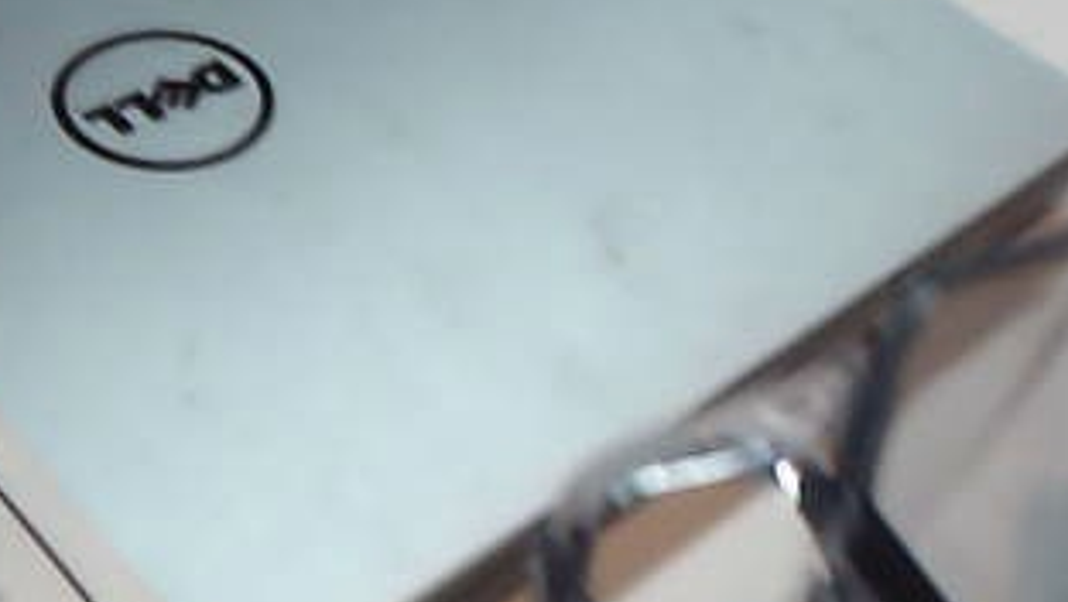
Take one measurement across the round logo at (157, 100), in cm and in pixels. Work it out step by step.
True size ≈ 4.0 cm
Edge pixels: (53, 100), (272, 100)
Size in the image = 272 − 53 = 219 px
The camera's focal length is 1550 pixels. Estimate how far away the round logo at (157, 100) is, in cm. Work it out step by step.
Depth = focal length × true size ÷ size in the image = 1550 × 4.0 ÷ 219 = 28.3 cm
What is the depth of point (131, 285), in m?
0.260
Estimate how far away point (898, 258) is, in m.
0.291
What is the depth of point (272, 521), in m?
0.234
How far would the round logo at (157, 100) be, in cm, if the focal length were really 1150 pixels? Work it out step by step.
Depth = focal length × true size ÷ size in the image = 1150 × 4.0 ÷ 219 = 21.0 cm
